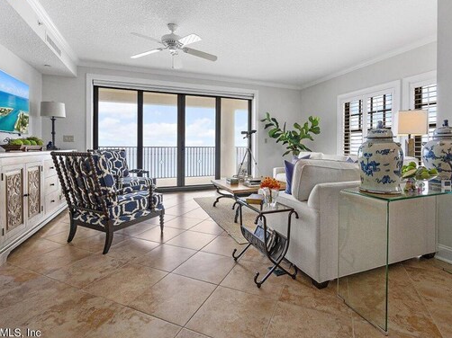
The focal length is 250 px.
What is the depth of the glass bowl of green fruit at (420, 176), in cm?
182.9
